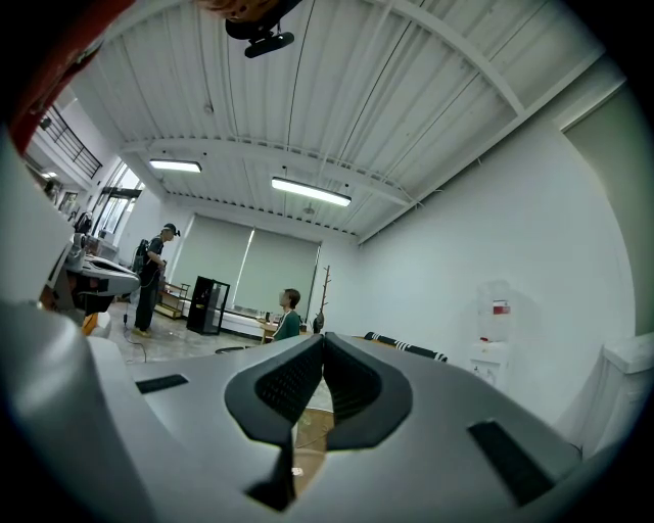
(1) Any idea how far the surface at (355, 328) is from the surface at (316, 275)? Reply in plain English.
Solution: Straight-line distance, the surface at (355, 328) to the surface at (316, 275): 147 cm.
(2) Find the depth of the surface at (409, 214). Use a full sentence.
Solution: From where the picture was taken, the surface at (409, 214) is about 235 cm away.
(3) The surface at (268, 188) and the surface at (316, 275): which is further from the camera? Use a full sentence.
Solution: Depth comparison of the surface at (268, 188) and the surface at (316, 275): the farther is the surface at (316, 275).
